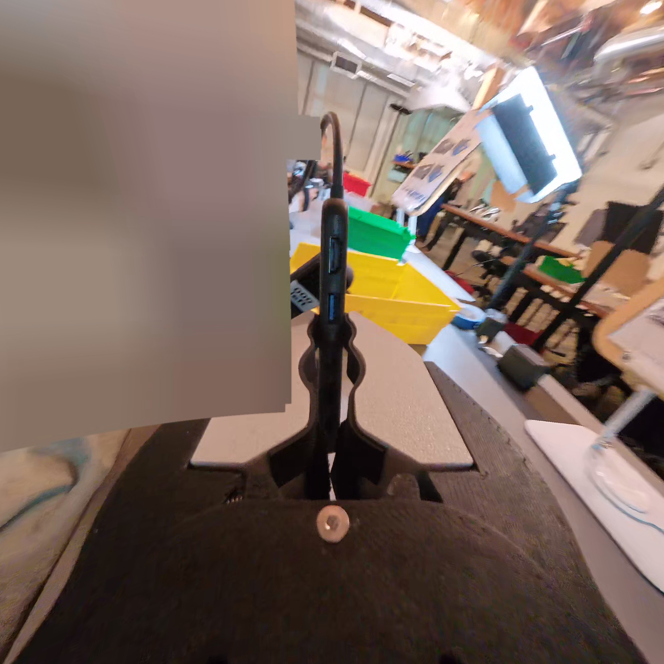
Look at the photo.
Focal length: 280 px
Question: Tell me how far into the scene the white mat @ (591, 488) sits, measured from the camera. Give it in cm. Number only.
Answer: 38.1

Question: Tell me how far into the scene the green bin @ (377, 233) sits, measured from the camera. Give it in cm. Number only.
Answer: 92.8

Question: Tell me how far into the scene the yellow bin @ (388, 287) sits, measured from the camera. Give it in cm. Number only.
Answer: 69.2

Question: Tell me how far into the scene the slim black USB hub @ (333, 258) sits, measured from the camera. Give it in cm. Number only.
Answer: 11.5

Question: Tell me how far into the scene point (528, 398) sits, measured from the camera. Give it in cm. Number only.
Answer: 53.4

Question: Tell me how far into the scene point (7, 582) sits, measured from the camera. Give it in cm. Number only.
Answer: 16.9

